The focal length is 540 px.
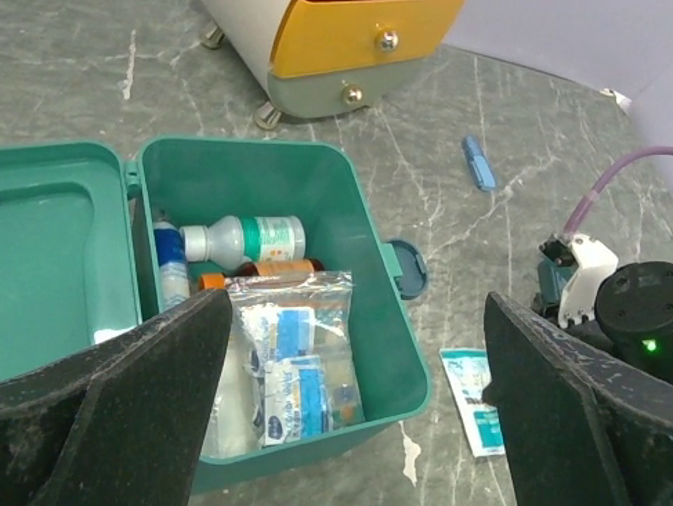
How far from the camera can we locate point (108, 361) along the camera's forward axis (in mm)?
96

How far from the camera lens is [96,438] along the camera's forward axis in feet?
0.28

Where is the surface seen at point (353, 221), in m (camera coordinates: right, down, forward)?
(0.013, -0.024, 0.416)

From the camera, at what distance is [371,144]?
633mm

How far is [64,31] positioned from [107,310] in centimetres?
37.8

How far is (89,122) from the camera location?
0.50 metres

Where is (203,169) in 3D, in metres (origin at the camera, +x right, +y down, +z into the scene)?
(-0.097, -0.062, 0.404)

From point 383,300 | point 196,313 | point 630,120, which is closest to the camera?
point 196,313

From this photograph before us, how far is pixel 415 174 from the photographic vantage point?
2.078ft

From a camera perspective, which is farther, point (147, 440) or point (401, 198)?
point (401, 198)

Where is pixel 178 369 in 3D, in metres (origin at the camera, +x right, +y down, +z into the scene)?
(-0.033, 0.024, 0.117)

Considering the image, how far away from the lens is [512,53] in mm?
886

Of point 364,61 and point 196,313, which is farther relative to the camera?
point 364,61

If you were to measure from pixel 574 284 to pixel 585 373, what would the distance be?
0.35 m

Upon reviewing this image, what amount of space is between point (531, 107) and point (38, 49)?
66.2cm

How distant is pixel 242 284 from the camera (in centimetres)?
37.9

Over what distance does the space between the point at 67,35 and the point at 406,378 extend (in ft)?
1.55

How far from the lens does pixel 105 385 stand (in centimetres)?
8.7

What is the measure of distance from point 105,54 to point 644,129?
3.015 ft

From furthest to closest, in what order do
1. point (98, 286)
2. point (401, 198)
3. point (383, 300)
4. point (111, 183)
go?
point (401, 198) → point (383, 300) → point (111, 183) → point (98, 286)

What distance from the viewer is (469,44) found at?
865mm

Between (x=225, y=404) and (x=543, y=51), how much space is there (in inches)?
31.85
